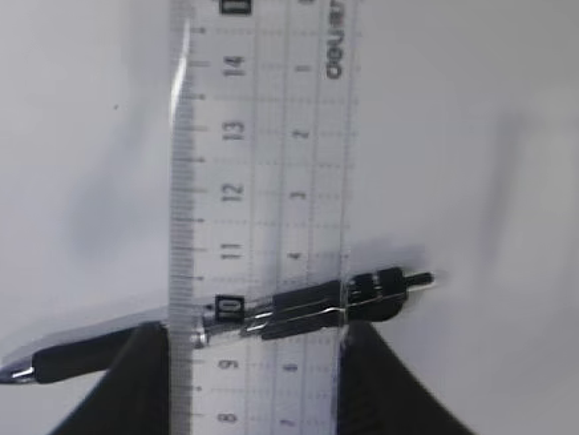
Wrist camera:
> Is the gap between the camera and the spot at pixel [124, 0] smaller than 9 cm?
nope
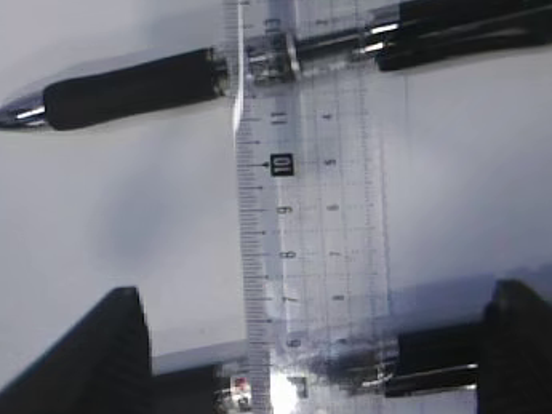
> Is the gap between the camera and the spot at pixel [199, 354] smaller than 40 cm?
yep
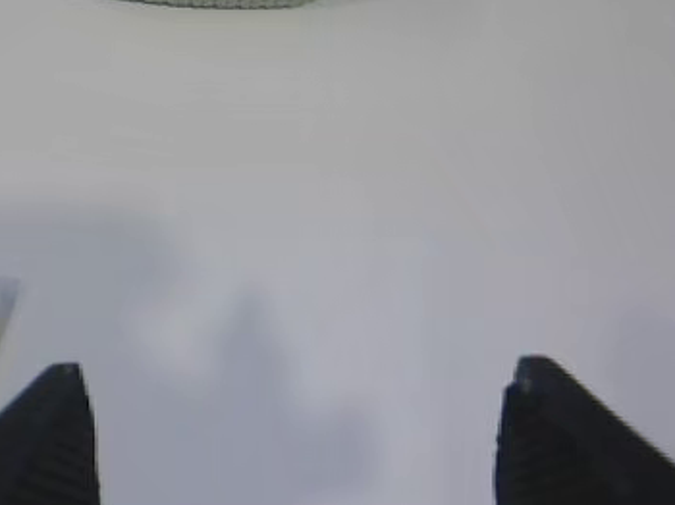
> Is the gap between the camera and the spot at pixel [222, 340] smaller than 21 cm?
nope
